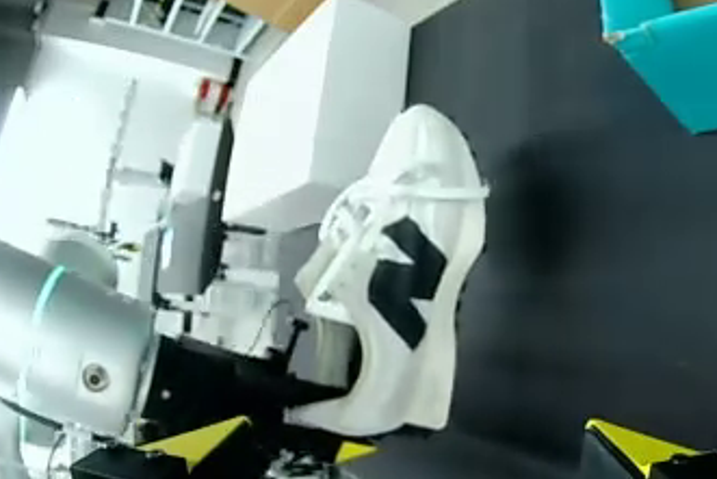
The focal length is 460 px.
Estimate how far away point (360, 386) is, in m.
0.33
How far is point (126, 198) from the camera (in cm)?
362.4
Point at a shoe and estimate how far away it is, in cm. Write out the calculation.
Pixel: (401, 241)
Edge pixels: (313, 256), (461, 286)
Apparent size = √((461 − 313)² + (286 − 256)²) = 151 px
Real size ≈ 12.6 cm
Distance = focal length × real size / apparent size = 460 × 12.6 / 151 = 38.4 cm
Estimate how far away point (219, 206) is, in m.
1.63
